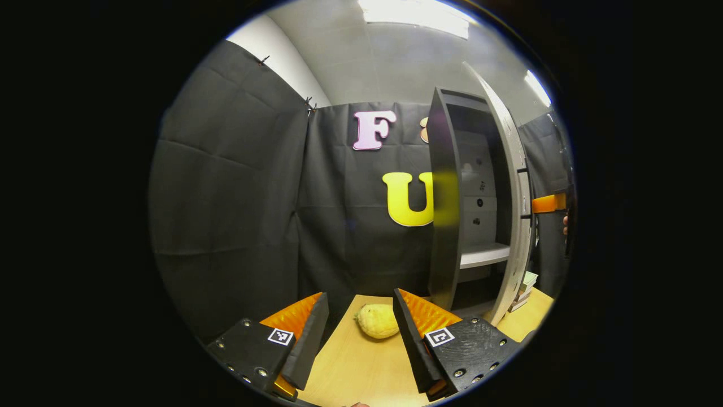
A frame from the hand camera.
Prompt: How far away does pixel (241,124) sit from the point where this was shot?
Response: 34.1 inches

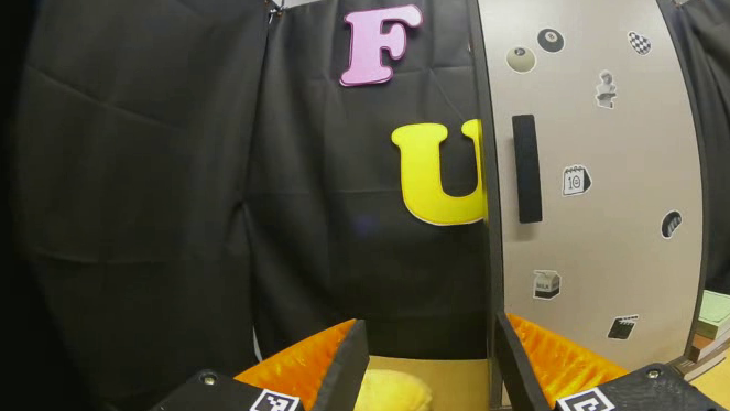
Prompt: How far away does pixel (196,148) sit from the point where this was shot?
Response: 50.8 inches

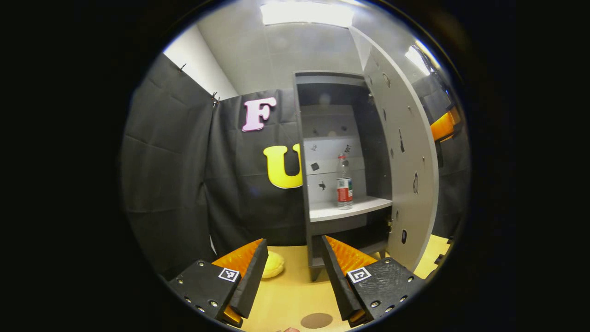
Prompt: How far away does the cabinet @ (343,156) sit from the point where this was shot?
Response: 29.0 inches

